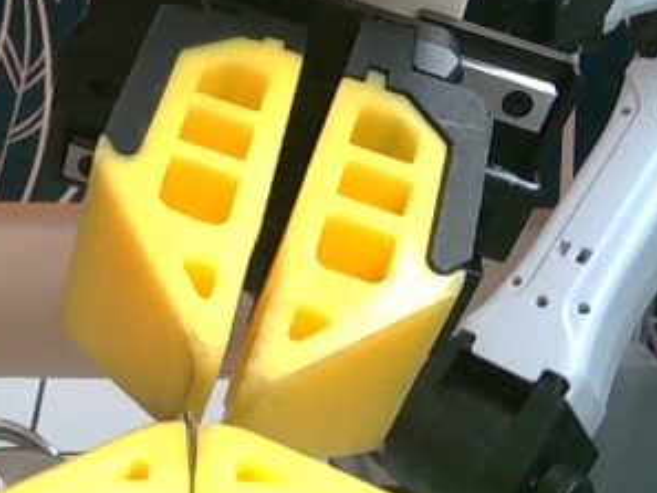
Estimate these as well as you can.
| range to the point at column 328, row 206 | 13.0 centimetres |
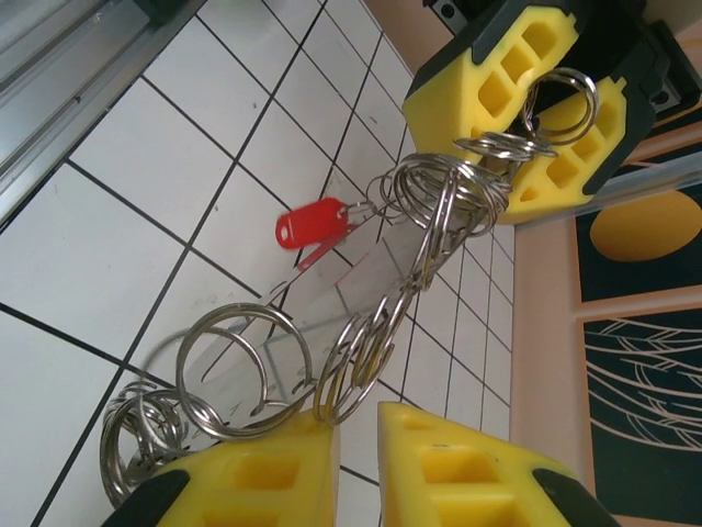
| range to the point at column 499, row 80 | 13.3 centimetres |
